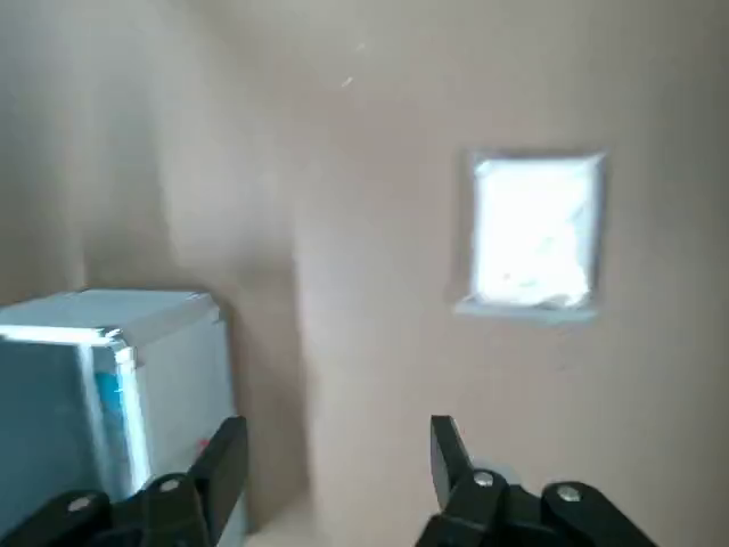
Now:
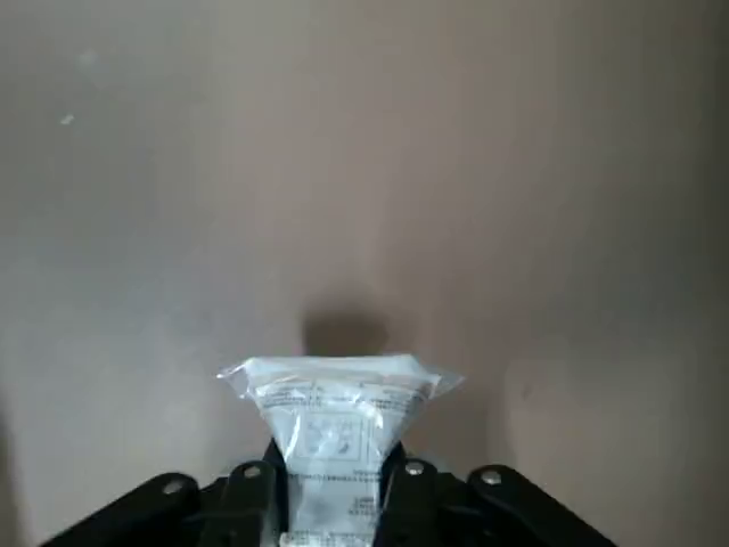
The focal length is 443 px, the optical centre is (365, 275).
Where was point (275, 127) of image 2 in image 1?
[473, 73]
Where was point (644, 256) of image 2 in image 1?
[688, 132]
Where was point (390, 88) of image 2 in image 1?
[540, 47]
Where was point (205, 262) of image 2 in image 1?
[429, 153]
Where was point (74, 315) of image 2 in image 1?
[349, 189]
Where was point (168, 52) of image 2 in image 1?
[412, 35]
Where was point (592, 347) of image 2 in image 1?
[657, 187]
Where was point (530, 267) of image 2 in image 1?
[620, 143]
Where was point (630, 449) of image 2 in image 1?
[679, 246]
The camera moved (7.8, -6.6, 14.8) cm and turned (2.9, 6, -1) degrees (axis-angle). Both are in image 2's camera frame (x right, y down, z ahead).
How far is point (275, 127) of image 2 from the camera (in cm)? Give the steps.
Match in image 1: (473, 73)
Lens distortion: small
Without the rotation = (473, 73) rotated by (-2.9, -6, 1) degrees = (426, 105)
Disparity in x = 426 − 275 = 151 px
Pixels from centre = 426 − 365 = 61 px
Depth = (focal length × move right − pixels from centre × move ahead) ÷ disparity = (443 × 7.8 − 61 × 14.8) ÷ 151 = (3455.4 − 902.8) ÷ 151 = 2552.6 ÷ 151 = 16.9 cm
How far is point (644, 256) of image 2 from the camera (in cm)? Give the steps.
Match in image 1: (688, 132)
Lens distortion: small
Without the rotation = (688, 132) rotated by (-2.9, -6, 1) degrees = (620, 170)
Disparity in y = 170 − 256 = -86 px
Pixels from centre = 170 − 275 = -105 px
Depth = (focal length × move down − pixels from centre × move ahead) ÷ disparity = (443 × (-6.6) − (-105) × 14.8) ÷ (-86) = (-2923.8 − (-1554)) ÷ (-86) = -1369.8 ÷ (-86) = 15.9 cm
